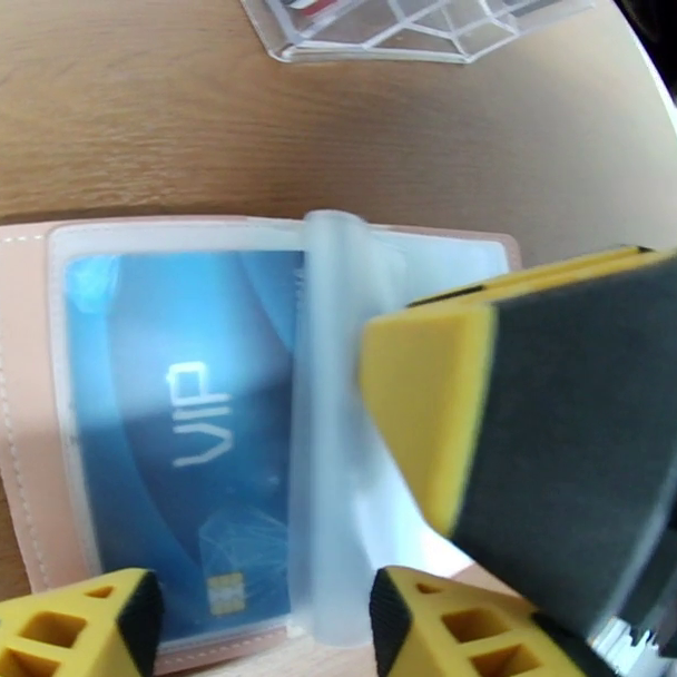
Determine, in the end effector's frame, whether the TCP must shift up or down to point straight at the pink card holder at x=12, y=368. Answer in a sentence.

In the end effector's frame, the vertical direction toward the pink card holder at x=12, y=368 is up.

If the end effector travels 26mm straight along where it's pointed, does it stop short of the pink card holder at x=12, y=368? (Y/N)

N.

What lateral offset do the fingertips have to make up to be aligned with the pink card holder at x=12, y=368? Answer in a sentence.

Compared with the fingertips, the pink card holder at x=12, y=368 sits off to the side by 53mm left.

